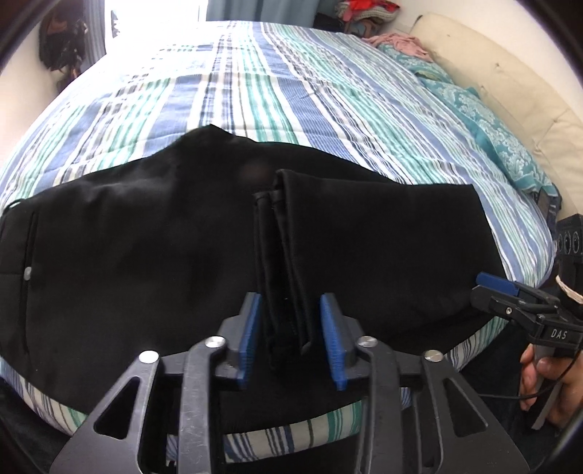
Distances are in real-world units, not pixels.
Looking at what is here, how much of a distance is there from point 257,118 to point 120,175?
19.5cm

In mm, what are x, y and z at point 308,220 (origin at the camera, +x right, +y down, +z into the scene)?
(12, -13, 135)

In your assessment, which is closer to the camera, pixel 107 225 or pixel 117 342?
pixel 117 342

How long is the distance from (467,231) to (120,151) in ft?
1.35

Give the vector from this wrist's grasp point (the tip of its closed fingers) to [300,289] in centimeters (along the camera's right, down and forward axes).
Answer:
(0.7, -0.9, -1.1)

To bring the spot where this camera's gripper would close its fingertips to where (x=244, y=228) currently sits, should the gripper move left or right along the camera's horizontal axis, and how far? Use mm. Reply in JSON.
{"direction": "left", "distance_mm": 33}

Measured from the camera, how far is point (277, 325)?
12.0cm

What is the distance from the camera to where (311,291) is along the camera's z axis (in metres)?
0.12

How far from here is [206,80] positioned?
12.95 inches

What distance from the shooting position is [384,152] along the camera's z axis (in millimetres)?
303

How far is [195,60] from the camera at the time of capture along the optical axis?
0.40 metres

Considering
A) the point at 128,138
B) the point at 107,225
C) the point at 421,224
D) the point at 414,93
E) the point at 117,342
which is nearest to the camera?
the point at 117,342

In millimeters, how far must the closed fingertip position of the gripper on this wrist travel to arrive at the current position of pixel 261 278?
22

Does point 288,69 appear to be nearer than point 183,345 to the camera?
No

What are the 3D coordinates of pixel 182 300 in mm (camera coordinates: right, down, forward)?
(-69, 39, 131)

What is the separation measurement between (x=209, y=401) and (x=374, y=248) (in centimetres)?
13.8

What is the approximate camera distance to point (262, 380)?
117mm

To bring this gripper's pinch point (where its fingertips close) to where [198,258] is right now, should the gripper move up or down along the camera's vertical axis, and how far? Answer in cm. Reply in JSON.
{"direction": "up", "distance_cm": 2.3}

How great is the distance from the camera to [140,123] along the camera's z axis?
0.24m

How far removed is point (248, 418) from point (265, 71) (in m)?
0.58

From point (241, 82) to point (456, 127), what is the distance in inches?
27.14

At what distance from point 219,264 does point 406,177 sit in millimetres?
268

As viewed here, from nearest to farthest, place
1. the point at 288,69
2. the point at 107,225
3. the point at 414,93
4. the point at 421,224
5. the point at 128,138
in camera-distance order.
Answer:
the point at 107,225 < the point at 421,224 < the point at 128,138 < the point at 288,69 < the point at 414,93

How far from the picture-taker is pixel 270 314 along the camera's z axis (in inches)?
4.84

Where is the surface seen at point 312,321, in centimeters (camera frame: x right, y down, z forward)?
(1.2, 4.3, 11.4)

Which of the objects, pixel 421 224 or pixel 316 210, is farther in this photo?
pixel 421 224

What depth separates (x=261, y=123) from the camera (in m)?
0.27
